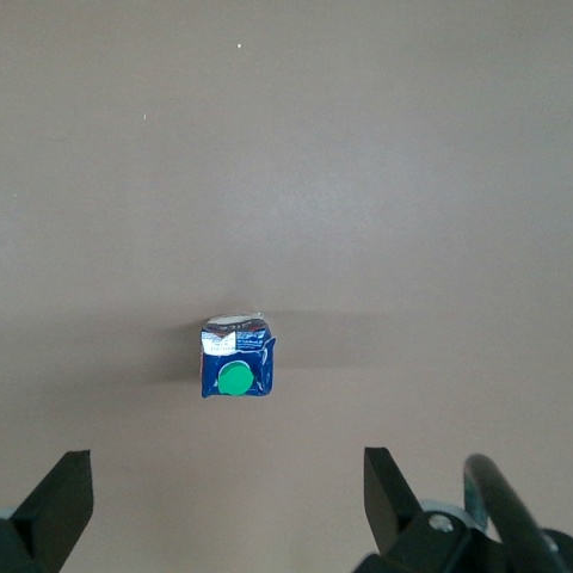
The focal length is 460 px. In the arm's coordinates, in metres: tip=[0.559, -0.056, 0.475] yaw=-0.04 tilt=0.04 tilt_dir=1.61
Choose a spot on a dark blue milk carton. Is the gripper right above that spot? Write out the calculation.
Dark blue milk carton: at (238, 340)
Where the gripper would land: (248, 305)
Offset right in the image ≈ -0.007 m
Offset up in the image ≈ -0.012 m
Image right, in the arm's axes = (cos(yaw), sin(yaw)) = (cos(-0.04), sin(-0.04)) = (0.999, -0.040)
Image up, in the arm's axes = (-sin(yaw), cos(yaw)) = (0.040, 0.999)
Move = offset right · image right + offset up · image up = -0.007 · (0.999, -0.040) + (-0.012) · (0.040, 0.999) = (-0.007, -0.012) m
Goal = tip + move = (0.559, -0.056) + (-0.007, -0.012) = (0.552, -0.068) m
Distance to move = √((-0.007)² + (-0.012)²) = 0.014 m
Lined up (within 0.02 m)? 0.014 < 0.02, so yes
